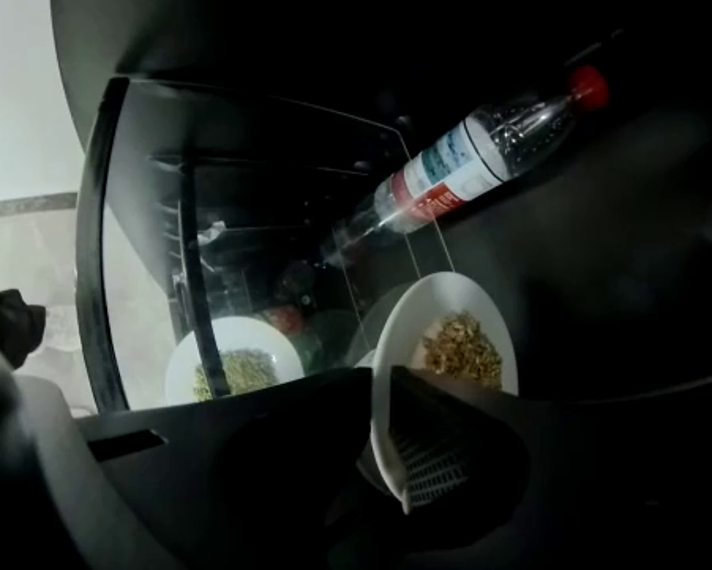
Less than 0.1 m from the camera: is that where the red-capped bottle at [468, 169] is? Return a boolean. False
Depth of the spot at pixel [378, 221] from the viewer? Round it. Its depth is about 0.26 m.
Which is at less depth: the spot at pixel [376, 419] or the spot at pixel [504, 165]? The closer one is the spot at pixel [376, 419].
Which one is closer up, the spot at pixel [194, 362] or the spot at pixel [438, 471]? The spot at pixel [438, 471].
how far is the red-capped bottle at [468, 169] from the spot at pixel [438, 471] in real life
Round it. ~0.19 m
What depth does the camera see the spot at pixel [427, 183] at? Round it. Roughly 0.19 m.
